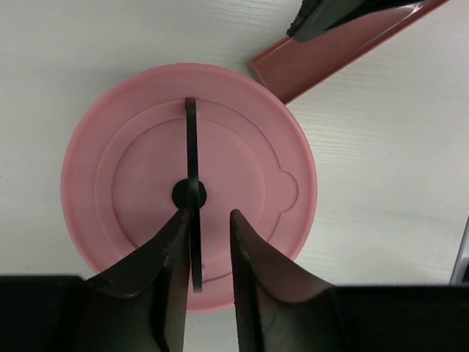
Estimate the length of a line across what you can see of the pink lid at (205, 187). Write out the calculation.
Real size ≈ 12.0 cm
Opposite edges: (74, 132), (308, 231)
Apparent size = √((308 − 74)² + (231 − 132)²) = 254 px
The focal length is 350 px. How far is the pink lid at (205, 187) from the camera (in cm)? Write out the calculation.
Distance = focal length × real size ÷ apparent size = 350 × 12.0 ÷ 254 = 16.5 cm
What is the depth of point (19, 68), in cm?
29.6
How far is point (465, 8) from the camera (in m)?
0.288
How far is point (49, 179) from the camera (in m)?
0.314
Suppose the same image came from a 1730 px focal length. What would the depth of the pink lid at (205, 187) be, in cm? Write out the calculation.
Distance = focal length × real size ÷ apparent size = 1730 × 12.0 ÷ 254 = 81.7 cm
